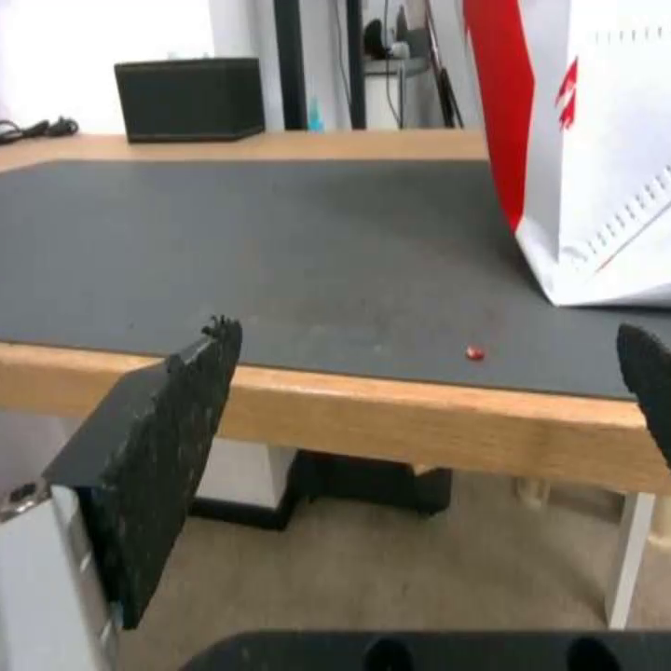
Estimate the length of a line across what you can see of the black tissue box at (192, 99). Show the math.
True size ≈ 22.8 cm
Edge pixels: (121, 104), (261, 96)
Apparent size = √((261 − 121)² + (104 − 96)²) = 140 px
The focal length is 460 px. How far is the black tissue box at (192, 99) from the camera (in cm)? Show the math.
Depth = focal length × true size / apparent size = 460 × 22.8 / 140 = 74.9 cm
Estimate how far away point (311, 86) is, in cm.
125.2
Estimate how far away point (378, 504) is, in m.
1.229
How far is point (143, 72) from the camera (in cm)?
73.6
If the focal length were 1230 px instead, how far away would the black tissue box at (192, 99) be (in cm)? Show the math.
Depth = focal length × true size / apparent size = 1230 × 22.8 / 140 = 200.3 cm
